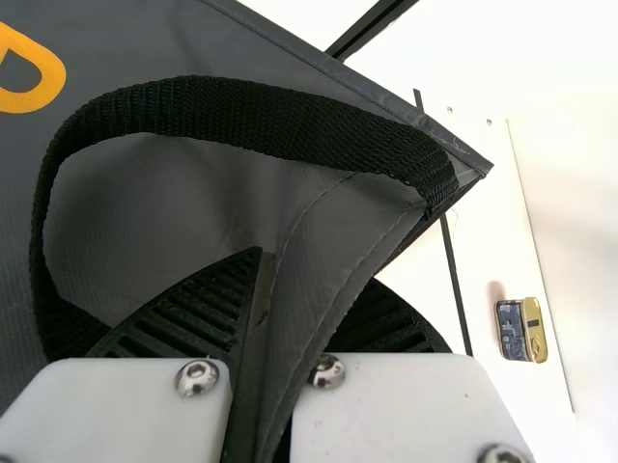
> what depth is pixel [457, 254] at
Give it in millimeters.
Somewhere near 578 millimetres.
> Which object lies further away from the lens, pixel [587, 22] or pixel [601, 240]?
I'd go with pixel [601, 240].
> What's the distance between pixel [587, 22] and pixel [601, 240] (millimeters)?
My estimate is 365 millimetres.
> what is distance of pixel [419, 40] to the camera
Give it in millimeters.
Approximately 479 millimetres.
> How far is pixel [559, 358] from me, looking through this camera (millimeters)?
Depth: 714 millimetres.
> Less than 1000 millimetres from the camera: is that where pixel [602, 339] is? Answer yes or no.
Yes.
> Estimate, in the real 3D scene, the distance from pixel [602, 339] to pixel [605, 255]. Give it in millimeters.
Roughly 150 millimetres.
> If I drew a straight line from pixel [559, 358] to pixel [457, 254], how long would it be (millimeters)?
roughly 355 millimetres
